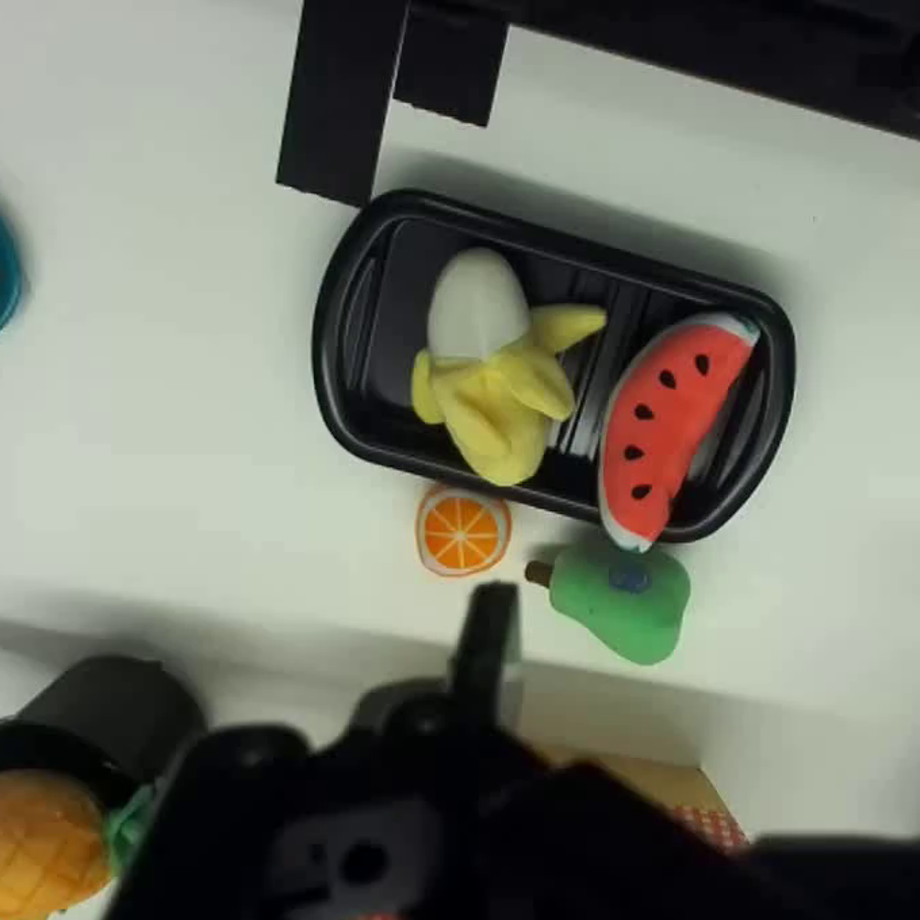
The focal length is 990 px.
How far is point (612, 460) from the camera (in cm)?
53.3
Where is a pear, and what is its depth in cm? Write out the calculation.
Pixel: (635, 616)
Opposite edges: (561, 545), (681, 631)
Apparent size = sqrt((681 - 561)^2 + (631 - 545)^2) = 148 px
Physical size ≈ 8.7 cm
Distance from the camera = focal length * physical size / apparent size = 990 * 8.7 / 148 = 58.2 cm
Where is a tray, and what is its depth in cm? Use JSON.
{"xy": [589, 260], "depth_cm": 51.0}
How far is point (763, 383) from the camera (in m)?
0.534
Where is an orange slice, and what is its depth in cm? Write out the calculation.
Pixel: (462, 531)
Opposite edges: (414, 523), (508, 548)
Apparent size = sqrt((508 - 414)^2 + (548 - 523)^2) = 97 px
Physical size ≈ 5.6 cm
Distance from the camera = focal length * physical size / apparent size = 990 * 5.6 / 97 = 57.2 cm
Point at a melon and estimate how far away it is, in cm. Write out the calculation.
Pixel: (670, 421)
Opposite edges: (605, 529), (712, 313)
Apparent size = sqrt((712 - 605)^2 + (529 - 313)^2) = 241 px
Physical size ≈ 12.8 cm
Distance from the camera = focal length * physical size / apparent size = 990 * 12.8 / 241 = 52.6 cm
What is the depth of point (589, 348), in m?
0.547
